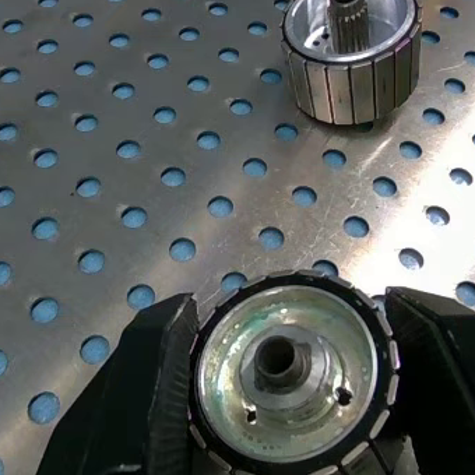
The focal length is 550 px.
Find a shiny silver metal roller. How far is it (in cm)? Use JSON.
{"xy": [352, 31], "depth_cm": 14.7}
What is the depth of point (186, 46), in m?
0.18
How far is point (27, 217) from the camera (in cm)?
14.5
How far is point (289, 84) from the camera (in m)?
0.17
